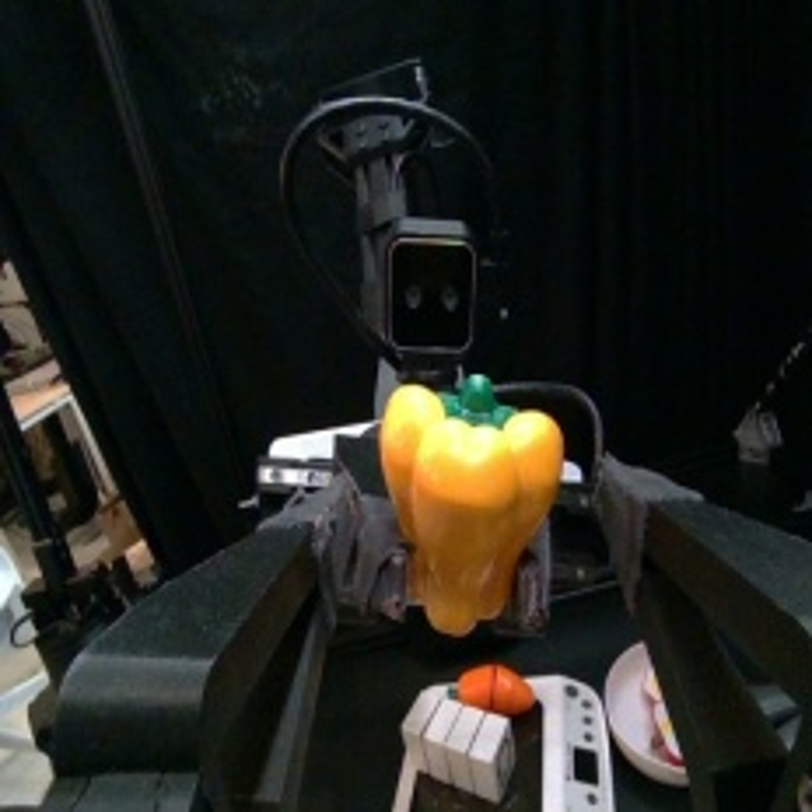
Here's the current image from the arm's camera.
[request] Report the depth value at the white rack. Answer in centimeters.
[reply] 45.4 cm
[request] What's the end-to-end length of the white rack, in centimeters?
[reply] 10.0 cm
